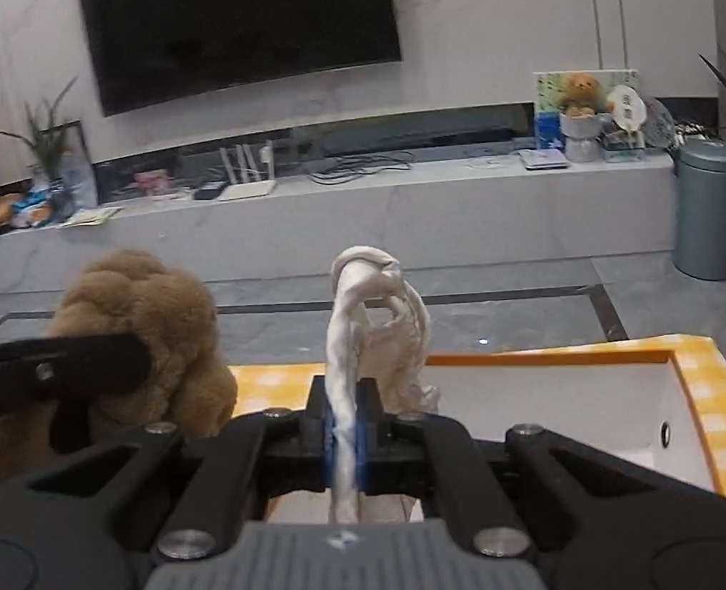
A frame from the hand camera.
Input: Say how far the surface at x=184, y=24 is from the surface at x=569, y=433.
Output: 1.80 meters
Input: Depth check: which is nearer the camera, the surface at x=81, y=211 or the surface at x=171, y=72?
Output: the surface at x=171, y=72
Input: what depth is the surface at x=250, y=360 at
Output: 1.46 meters
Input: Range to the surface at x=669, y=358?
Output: 0.39 meters
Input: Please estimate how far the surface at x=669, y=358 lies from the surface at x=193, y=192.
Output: 1.83 meters
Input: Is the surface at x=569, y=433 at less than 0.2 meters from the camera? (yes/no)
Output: no
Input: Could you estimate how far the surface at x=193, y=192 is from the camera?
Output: 1.92 meters
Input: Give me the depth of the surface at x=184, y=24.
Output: 1.64 meters
